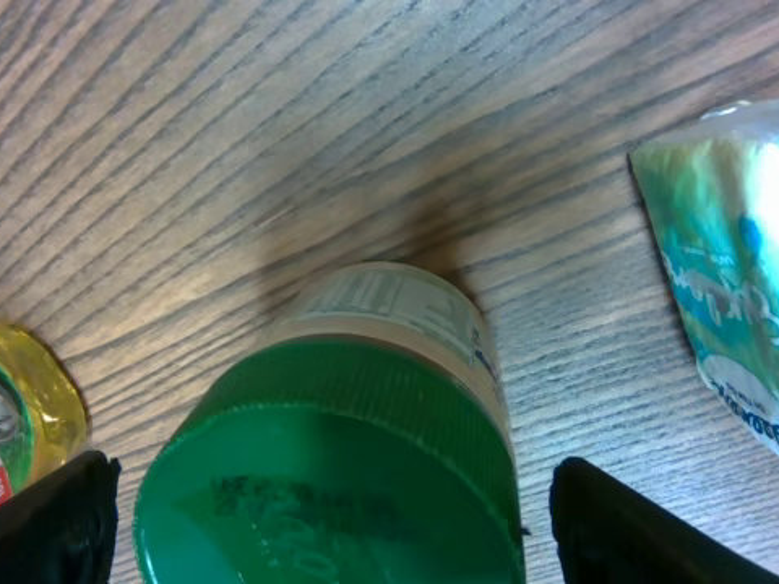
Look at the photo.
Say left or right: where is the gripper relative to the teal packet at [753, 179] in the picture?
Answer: left
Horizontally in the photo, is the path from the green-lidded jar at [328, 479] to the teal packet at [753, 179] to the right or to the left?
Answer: right
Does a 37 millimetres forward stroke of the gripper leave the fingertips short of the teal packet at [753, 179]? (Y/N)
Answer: N
